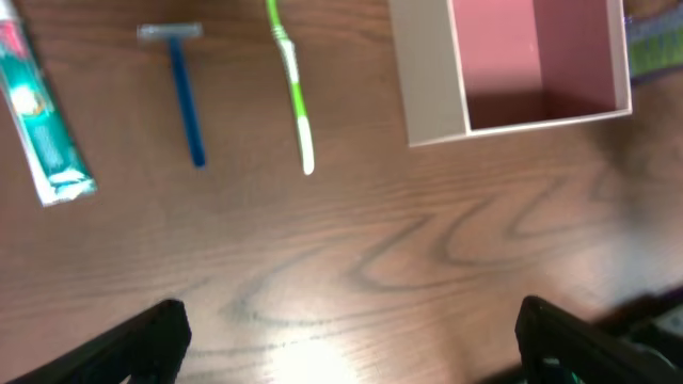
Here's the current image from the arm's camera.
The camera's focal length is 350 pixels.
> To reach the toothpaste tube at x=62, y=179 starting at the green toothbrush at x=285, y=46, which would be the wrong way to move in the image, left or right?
right
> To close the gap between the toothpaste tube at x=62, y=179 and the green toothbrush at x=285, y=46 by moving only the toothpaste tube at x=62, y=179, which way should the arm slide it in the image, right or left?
right
